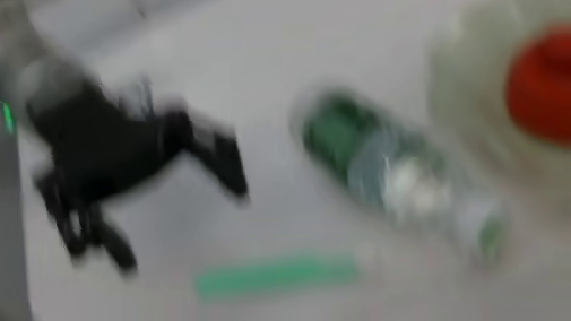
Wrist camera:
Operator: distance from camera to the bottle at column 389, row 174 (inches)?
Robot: Approx. 18.2 inches
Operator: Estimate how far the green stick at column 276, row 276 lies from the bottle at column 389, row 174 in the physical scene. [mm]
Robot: Approx. 104 millimeters
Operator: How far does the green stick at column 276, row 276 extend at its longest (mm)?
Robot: Approx. 117 millimeters
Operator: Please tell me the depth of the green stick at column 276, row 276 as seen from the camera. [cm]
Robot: Approx. 47.1 centimeters
